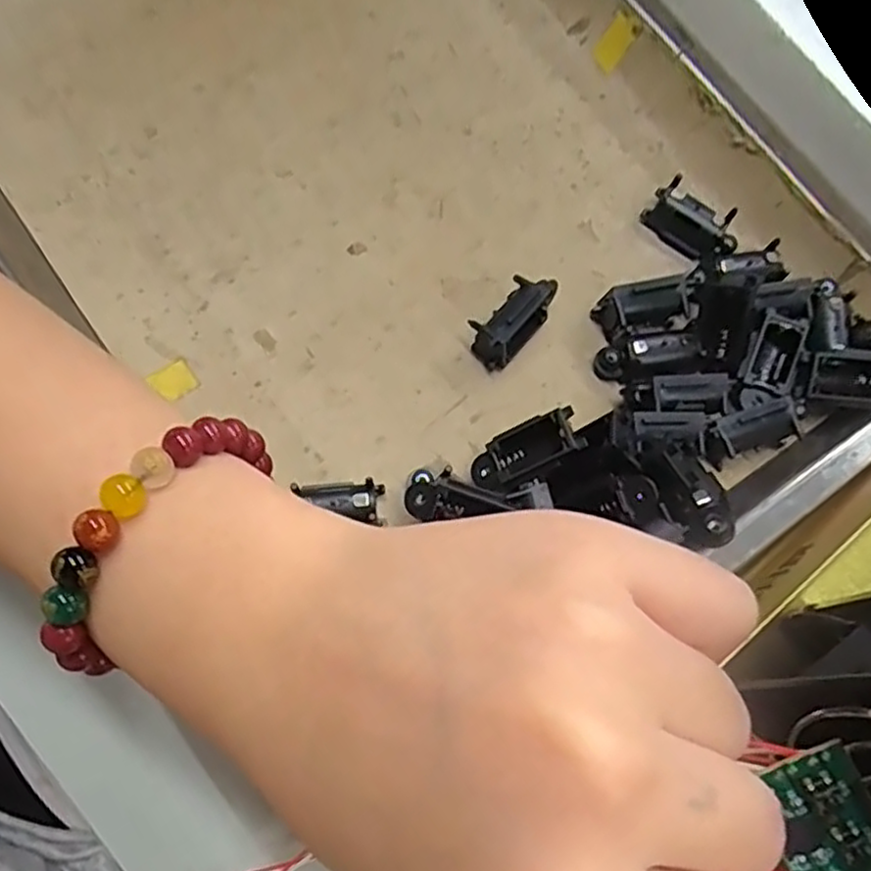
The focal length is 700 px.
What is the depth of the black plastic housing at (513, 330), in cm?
24.2
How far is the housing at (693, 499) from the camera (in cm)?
21.9
